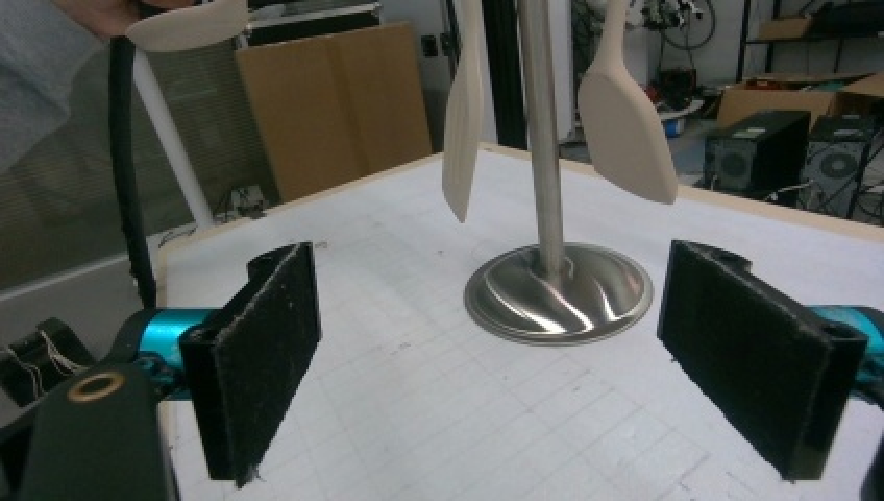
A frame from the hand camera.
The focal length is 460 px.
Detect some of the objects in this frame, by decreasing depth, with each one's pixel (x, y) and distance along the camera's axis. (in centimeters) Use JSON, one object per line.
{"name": "cardboard box", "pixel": [793, 26], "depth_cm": 243.4}
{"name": "cardboard box", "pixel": [745, 99], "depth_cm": 228.7}
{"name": "cardboard box", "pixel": [330, 111], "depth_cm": 194.0}
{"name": "black computer tower", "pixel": [762, 157], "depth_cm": 146.5}
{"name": "black computer tower", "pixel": [835, 165], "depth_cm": 139.4}
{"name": "metal utensil stand", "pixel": [553, 291], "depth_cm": 35.6}

